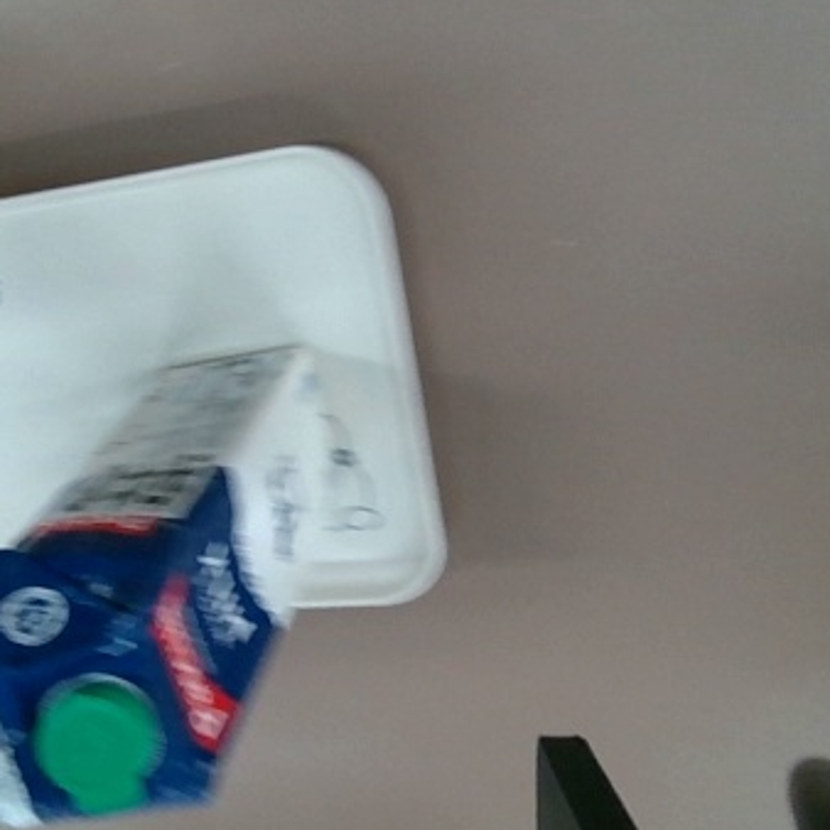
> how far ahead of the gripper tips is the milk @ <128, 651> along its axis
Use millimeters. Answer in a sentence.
Measured along the approach axis, the fingertips are short of the milk @ <128, 651> by 101 mm.
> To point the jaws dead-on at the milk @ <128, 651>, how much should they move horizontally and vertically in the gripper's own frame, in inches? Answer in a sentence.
In gripper coordinates, pointing the fingers straight at the milk @ <128, 651> calls for a shift of 1.6 in to the left and 0.8 in down.
